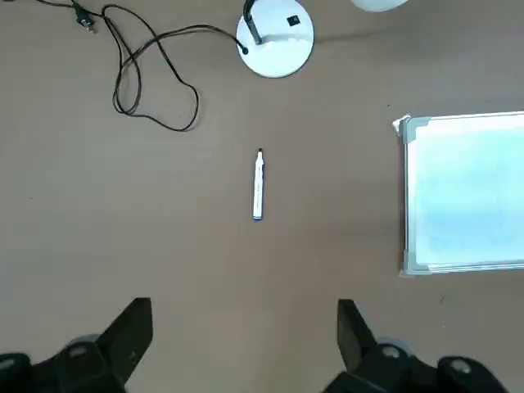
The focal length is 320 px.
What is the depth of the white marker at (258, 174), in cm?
60.8
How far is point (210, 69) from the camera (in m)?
0.590
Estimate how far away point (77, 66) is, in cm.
59.9
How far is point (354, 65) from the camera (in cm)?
57.8
